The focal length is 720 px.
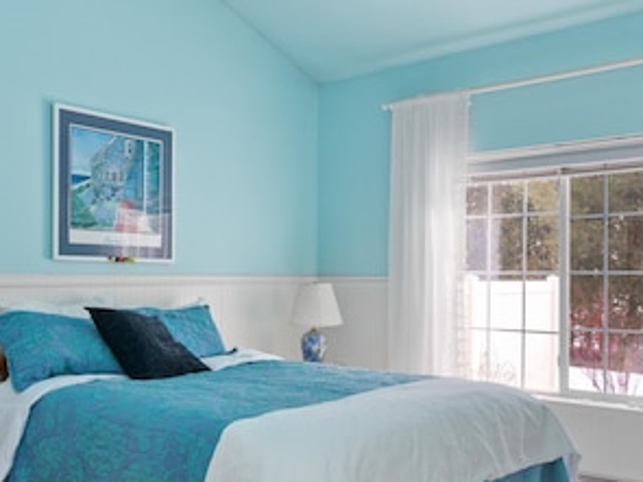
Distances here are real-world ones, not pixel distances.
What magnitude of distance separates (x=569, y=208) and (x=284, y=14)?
2036 millimetres

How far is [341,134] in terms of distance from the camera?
5.02m

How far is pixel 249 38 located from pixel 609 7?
2091 mm

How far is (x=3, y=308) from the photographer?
3163 mm

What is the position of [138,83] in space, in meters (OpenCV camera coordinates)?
(-0.98, -0.83, 3.89)

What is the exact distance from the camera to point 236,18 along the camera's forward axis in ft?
14.9

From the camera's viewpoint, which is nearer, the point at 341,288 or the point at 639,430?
the point at 639,430

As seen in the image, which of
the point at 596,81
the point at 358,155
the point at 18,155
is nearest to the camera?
the point at 18,155

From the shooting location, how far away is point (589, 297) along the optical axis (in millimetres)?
3993

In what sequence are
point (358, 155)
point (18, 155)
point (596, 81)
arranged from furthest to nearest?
point (358, 155)
point (596, 81)
point (18, 155)

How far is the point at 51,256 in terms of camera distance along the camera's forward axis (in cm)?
345

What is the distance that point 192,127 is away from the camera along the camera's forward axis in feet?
13.8

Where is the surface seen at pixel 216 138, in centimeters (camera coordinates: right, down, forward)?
(-63, -61, 437)

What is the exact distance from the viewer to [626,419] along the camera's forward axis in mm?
3723

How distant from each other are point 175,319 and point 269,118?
5.53 feet

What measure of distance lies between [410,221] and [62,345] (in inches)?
89.2

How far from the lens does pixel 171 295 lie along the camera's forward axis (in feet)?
13.2

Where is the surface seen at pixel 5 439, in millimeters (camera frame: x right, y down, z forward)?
(-1205, 757, 2672)

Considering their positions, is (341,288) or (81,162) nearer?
(81,162)

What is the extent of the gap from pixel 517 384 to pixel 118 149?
2599mm

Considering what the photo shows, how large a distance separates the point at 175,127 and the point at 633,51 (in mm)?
2463

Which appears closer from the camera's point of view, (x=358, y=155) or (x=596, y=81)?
(x=596, y=81)

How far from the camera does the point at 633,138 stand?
3827 mm
